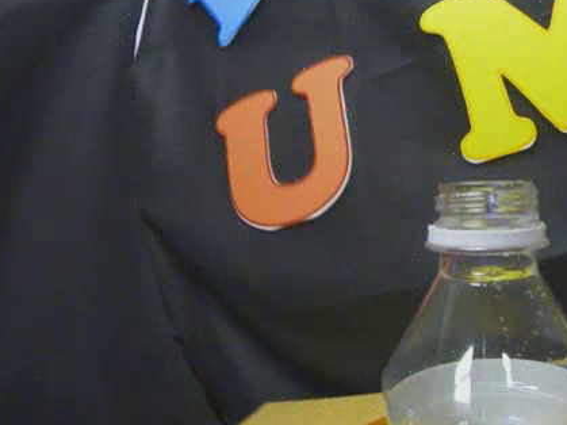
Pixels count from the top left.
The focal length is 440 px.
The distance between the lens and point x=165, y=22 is 39.0 inches.
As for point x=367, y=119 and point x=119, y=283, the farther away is point x=119, y=283.
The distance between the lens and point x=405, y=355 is 3.9 inches.
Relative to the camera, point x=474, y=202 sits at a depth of 3.5 inches.
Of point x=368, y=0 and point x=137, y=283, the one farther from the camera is point x=137, y=283.
